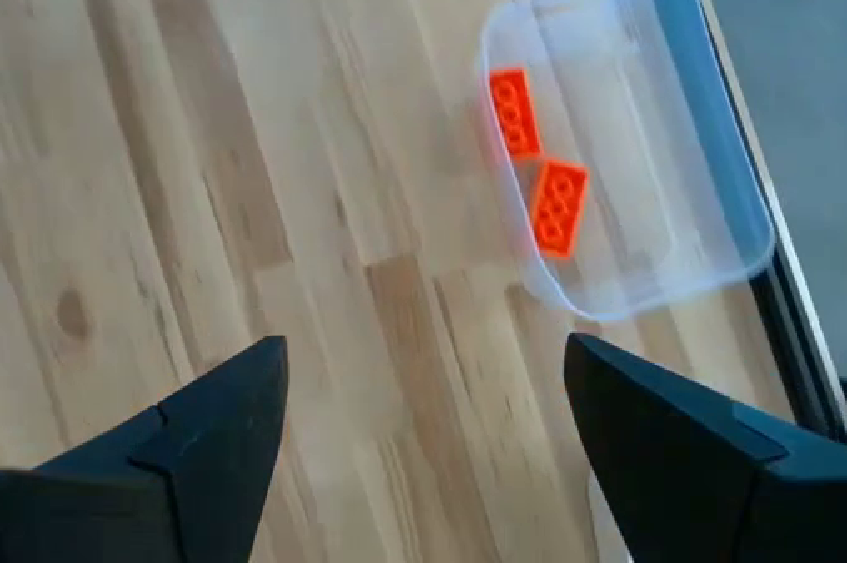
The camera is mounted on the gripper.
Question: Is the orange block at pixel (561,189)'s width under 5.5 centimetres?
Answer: Yes

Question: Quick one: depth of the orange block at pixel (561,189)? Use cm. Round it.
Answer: 39 centimetres

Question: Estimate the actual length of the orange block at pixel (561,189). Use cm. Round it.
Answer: 7 centimetres

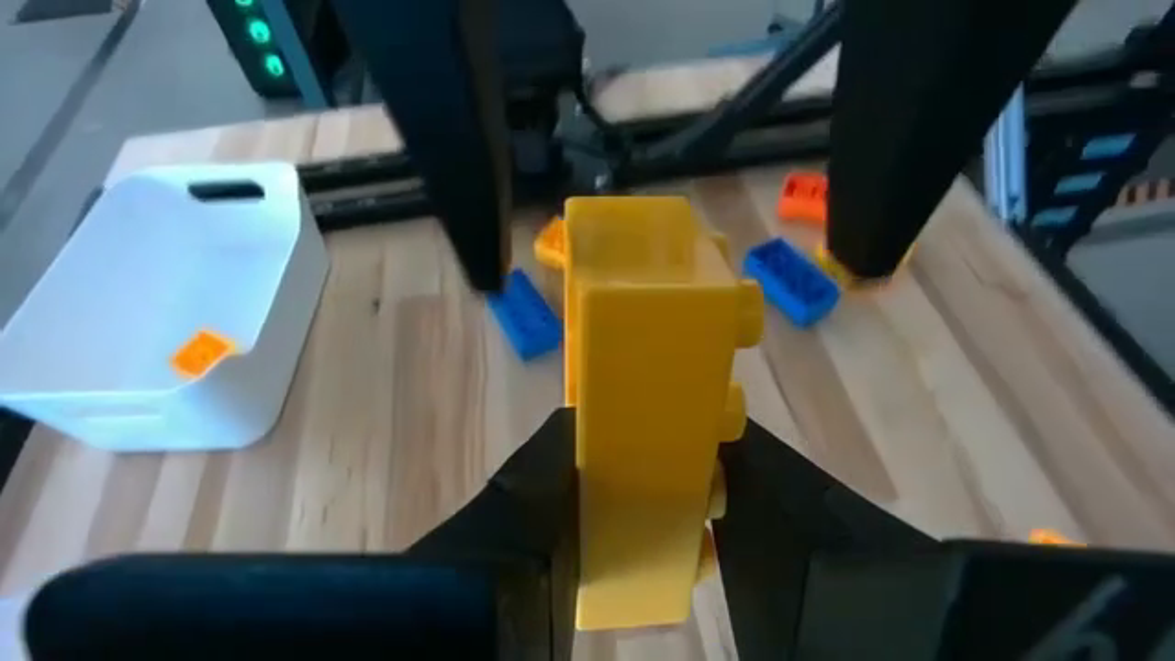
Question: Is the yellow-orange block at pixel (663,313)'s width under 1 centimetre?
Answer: No

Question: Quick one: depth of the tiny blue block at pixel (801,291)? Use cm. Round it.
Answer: 41 centimetres

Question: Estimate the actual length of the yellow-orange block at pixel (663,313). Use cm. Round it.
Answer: 7 centimetres

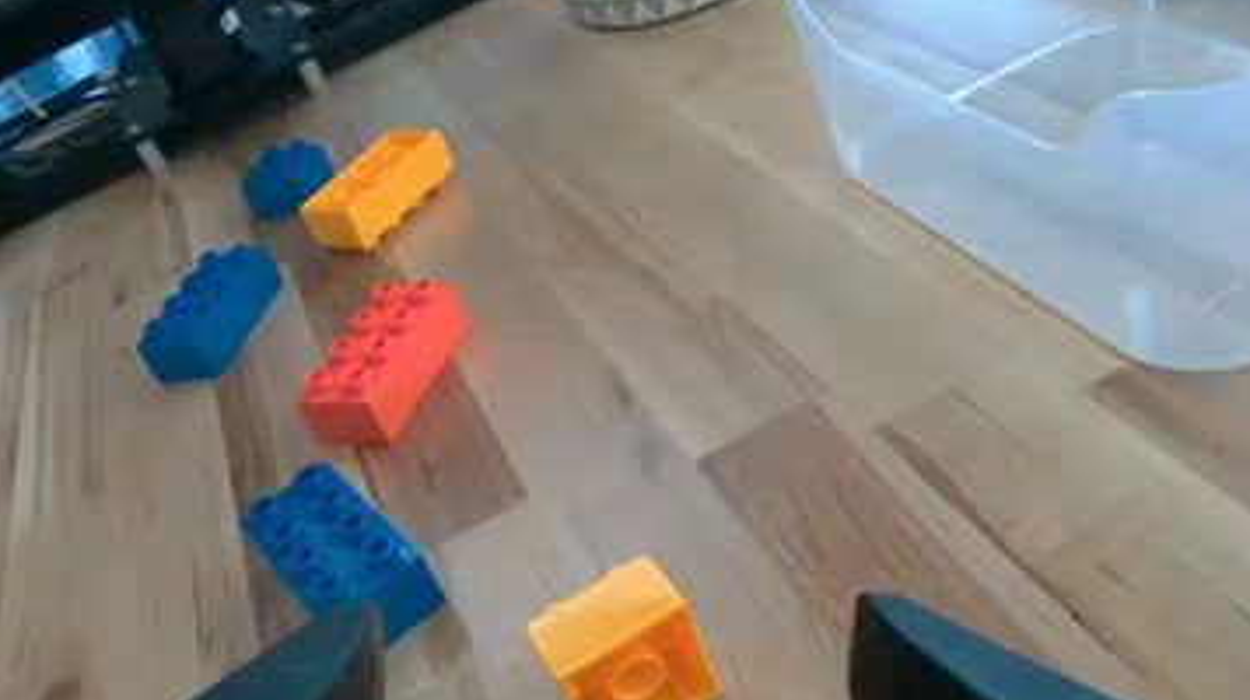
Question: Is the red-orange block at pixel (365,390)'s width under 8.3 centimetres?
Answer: Yes

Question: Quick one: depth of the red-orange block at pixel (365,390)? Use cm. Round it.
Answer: 37 centimetres

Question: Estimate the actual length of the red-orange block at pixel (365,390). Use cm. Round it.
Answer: 7 centimetres

